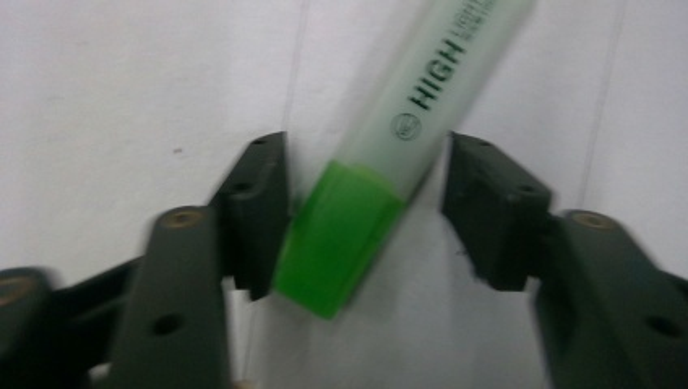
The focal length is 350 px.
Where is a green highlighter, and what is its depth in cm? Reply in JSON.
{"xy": [388, 151], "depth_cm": 9.2}
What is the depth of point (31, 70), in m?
0.10
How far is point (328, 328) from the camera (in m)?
0.11
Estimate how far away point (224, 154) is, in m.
0.10
